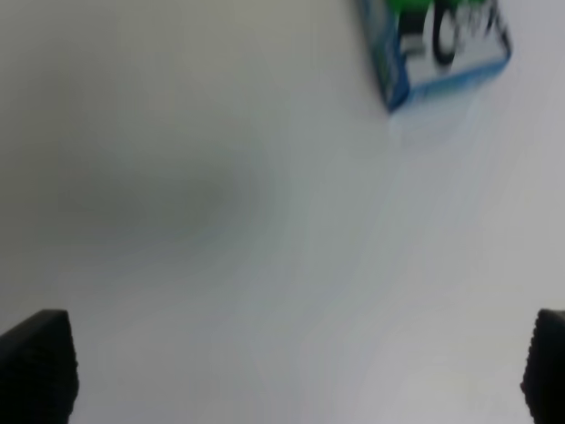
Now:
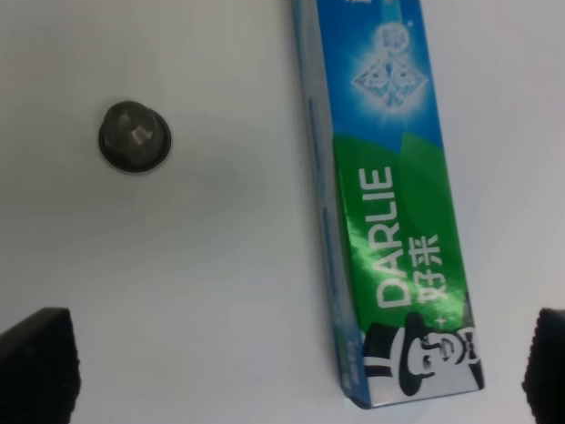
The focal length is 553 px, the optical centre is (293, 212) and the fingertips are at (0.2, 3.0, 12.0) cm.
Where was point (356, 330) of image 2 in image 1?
[390, 23]
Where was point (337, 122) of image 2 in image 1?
out of view
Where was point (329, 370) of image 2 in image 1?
[374, 92]
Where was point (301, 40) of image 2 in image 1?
out of view
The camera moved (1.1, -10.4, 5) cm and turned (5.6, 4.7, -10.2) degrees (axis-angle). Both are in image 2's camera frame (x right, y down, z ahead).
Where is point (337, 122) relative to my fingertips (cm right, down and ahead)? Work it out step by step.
Match in image 1: out of view, so can't triangulate
Estimated depth ≈ 25.9 cm
Right of the camera = (x - centre x) × depth / focal length = (337 - 293) × 25.9 / 553 = 2.1 cm
Down from the camera = (y - centre y) × depth / focal length = (122 - 212) × 25.9 / 553 = -4.2 cm
Offset = (right, down, depth) - fingertips = (2.1, -4.2, 25.9) - (0.2, 3.0, 12.0) = (1.9, -7.2, 13.9) cm
If I closed now, would that point be between the fingertips? no
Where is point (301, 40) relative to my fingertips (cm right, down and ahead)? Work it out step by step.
Match in image 1: out of view, so can't triangulate
Estimated depth ≈ 29.9 cm
Right of the camera = (x - centre x) × depth / focal length = (301 - 293) × 29.9 / 553 = 0.4 cm
Down from the camera = (y - centre y) × depth / focal length = (40 - 212) × 29.9 / 553 = -9.3 cm
Offset = (right, down, depth) - fingertips = (0.4, -9.3, 29.9) - (0.2, 3.0, 12.0) = (0.2, -12.3, 17.9) cm
If I closed now, would that point be between the fingertips? no
